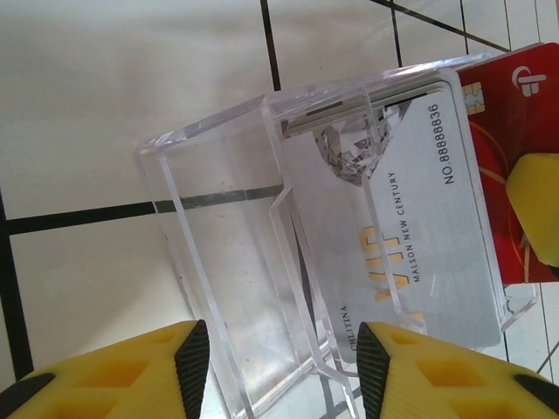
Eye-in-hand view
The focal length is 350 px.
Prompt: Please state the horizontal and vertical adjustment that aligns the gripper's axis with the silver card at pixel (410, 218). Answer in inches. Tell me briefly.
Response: Go 1.6 inches to the right and 0.9 inches up.

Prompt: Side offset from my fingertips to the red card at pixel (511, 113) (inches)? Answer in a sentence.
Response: The left/right displacement of the red card at pixel (511, 113) relative to the tool tip is 3.0 inches to the right.

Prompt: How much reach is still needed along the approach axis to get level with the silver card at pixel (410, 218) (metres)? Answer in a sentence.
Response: Moving straight along its axis, the tool tip reaches the level of the silver card at pixel (410, 218) after 0.026 metres.

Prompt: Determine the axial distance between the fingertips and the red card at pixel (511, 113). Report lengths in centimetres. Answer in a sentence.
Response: Counting only the direction the gripper points, the red card at pixel (511, 113) is ahead of the jaw tips by 4.9 centimetres.

